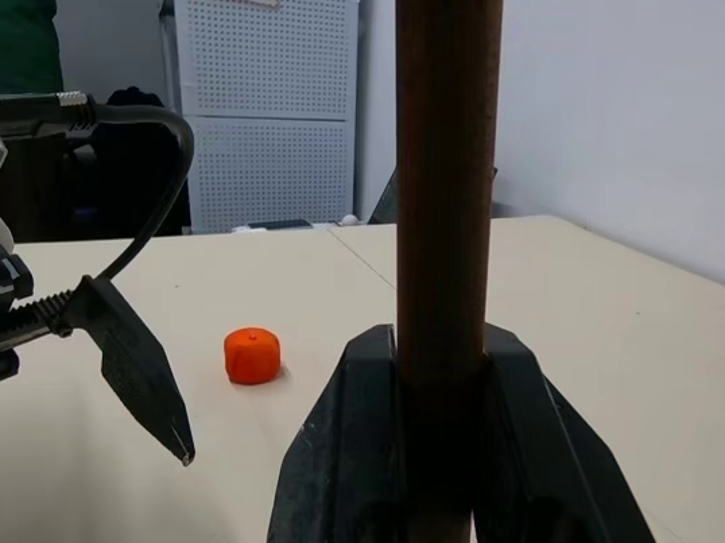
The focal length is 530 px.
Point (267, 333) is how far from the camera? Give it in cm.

39 cm.

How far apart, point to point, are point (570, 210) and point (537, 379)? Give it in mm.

916 mm.

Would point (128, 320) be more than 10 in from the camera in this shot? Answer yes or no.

No.

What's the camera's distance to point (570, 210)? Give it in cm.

91 cm.

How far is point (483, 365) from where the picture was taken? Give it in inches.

3 in.

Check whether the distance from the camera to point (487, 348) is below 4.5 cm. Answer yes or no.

No.

